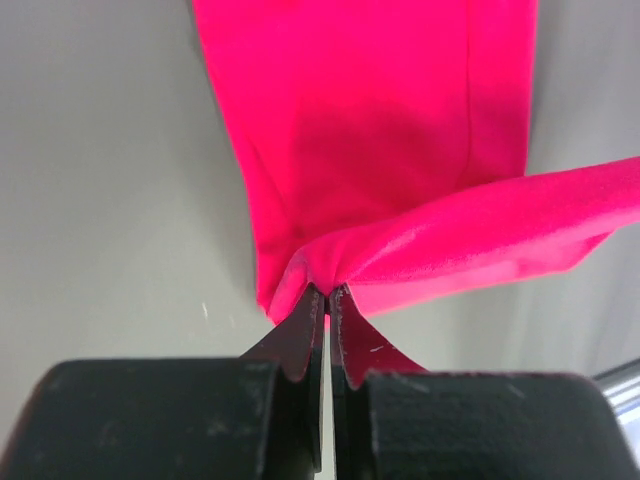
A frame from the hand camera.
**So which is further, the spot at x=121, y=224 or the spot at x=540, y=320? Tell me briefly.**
Looks like the spot at x=540, y=320.

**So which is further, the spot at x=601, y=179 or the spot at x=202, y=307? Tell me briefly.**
Looks like the spot at x=202, y=307.

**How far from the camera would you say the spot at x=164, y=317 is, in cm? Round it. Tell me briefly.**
Around 26 cm.

